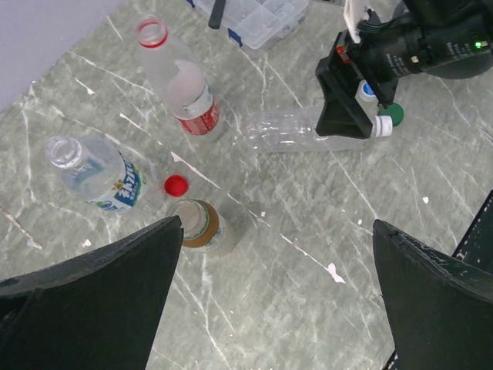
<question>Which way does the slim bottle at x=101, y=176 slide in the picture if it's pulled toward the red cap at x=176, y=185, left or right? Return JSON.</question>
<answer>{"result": "right"}</answer>
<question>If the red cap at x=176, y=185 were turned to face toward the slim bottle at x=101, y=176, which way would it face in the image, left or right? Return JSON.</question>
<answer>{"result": "left"}</answer>
